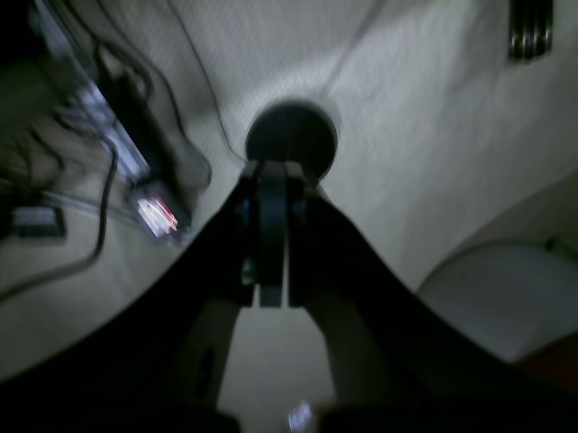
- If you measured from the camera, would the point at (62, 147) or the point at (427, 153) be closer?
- the point at (62, 147)
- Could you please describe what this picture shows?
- A blurry close view shows a dark gripper reaching toward a black round object on a pale surface, with cables and other dark items on the left and a pale rounded object on the right.
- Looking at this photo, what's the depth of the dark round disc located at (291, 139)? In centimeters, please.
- 76.1 cm
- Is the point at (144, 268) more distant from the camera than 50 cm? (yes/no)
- yes
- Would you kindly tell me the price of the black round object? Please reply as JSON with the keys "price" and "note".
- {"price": null, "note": "The price can't be told from the photo."}
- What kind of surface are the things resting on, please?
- They are on a pale, greyish surface.
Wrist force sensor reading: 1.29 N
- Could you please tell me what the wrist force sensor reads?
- The wrist force sensor reads 1.29 N.
